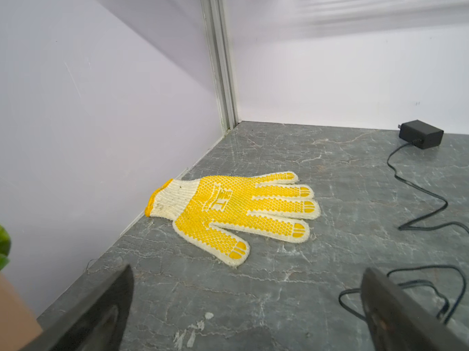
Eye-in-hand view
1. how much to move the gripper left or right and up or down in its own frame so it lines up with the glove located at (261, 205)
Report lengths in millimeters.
30 right, 109 down
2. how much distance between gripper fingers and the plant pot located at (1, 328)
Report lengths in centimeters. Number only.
12.7
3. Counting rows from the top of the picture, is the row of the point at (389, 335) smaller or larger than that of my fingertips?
Larger
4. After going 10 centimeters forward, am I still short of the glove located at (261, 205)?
Yes
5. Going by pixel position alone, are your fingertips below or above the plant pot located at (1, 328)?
Above
